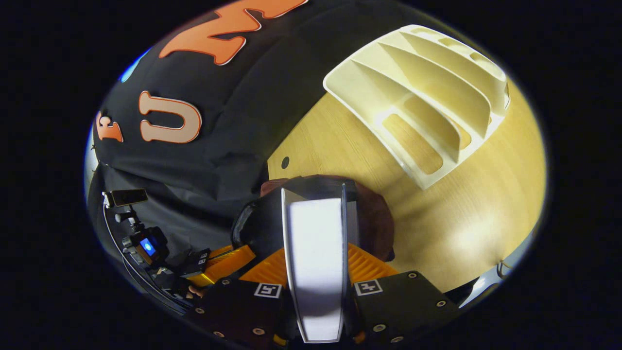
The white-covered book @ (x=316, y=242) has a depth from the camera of 10 cm.
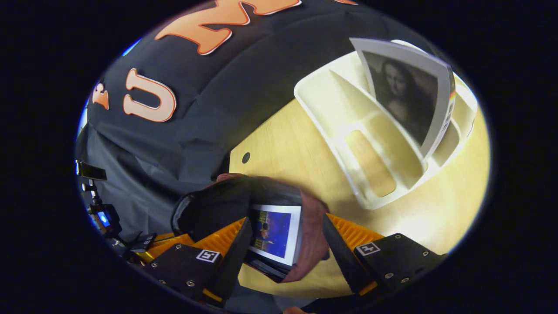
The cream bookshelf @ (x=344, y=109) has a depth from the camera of 26 cm.
